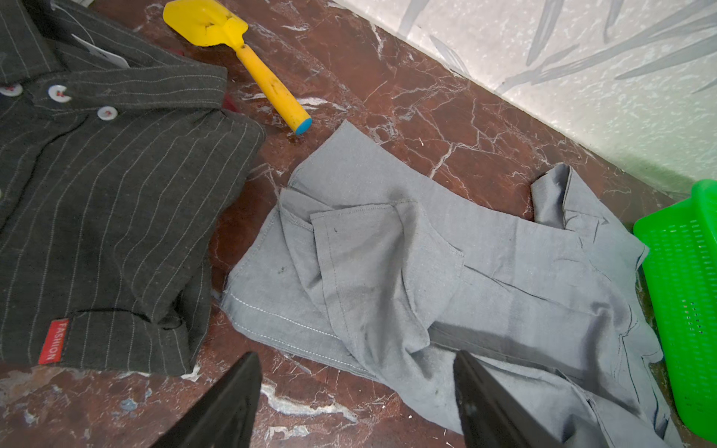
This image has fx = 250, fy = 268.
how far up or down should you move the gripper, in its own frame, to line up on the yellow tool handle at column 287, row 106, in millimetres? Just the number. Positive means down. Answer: -71
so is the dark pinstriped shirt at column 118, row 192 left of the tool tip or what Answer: yes
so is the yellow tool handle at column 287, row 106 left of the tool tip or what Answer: yes
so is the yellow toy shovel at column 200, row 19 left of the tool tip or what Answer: yes
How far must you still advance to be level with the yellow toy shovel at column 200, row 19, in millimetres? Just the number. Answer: 277
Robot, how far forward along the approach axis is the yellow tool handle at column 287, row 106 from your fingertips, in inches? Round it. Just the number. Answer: 9
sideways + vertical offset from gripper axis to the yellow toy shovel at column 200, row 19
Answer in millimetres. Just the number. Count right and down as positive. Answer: -166, -151
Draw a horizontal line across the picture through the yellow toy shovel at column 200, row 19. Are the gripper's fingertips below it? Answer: yes
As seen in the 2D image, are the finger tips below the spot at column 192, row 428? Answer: no
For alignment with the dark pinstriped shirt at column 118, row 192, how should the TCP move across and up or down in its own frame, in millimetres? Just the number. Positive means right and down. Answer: -155, -31
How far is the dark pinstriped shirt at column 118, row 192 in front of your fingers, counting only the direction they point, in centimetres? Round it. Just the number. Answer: 10
